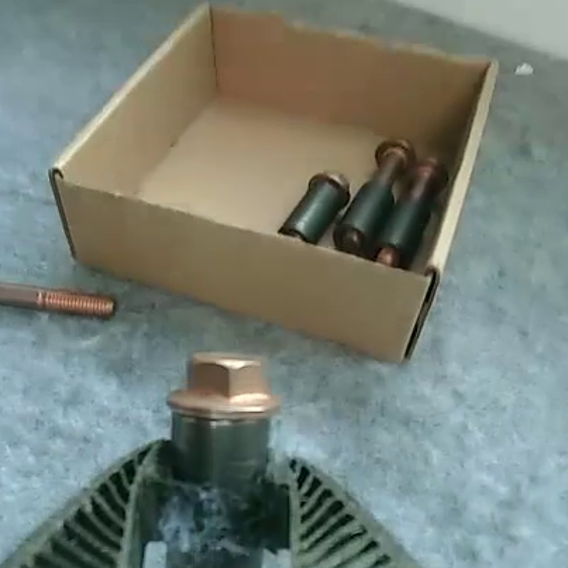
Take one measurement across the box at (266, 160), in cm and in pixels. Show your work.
Actual size ≈ 15.1 cm
Opposite edges: (100, 112), (459, 217)
Apparent size = √((459 − 100)² + (217 − 112)²) = 374 px
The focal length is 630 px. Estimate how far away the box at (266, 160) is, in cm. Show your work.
Distance from the camera = focal length × actual size ÷ apparent size = 630 × 15.1 ÷ 374 = 25.4 cm
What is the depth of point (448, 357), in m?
0.256
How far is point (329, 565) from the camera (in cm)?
9.3
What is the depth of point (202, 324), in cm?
26.4
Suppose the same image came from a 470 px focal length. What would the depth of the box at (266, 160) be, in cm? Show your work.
Distance from the camera = focal length × actual size ÷ apparent size = 470 × 15.1 ÷ 374 = 19.0 cm
